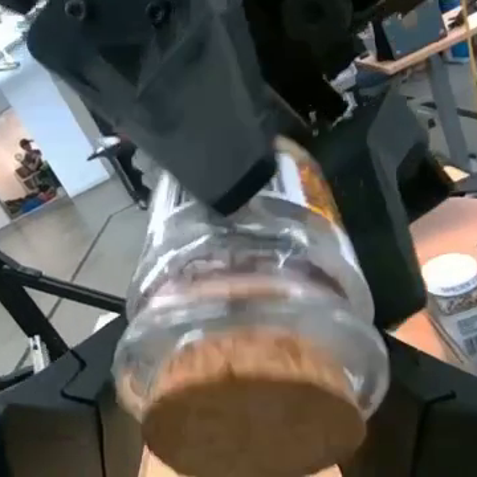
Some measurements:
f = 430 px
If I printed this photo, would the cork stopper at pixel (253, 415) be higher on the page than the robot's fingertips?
No.
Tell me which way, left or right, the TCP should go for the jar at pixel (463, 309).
Should be right.
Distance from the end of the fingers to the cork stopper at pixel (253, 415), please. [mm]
Around 47 millimetres, I'd say.
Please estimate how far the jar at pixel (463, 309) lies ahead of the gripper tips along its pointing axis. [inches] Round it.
Looks like 9 inches.
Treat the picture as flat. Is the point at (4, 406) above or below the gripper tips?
In the picture, the point at (4, 406) is below the gripper tips.
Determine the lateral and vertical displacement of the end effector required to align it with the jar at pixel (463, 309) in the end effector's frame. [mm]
Go 227 millimetres right and 127 millimetres down.
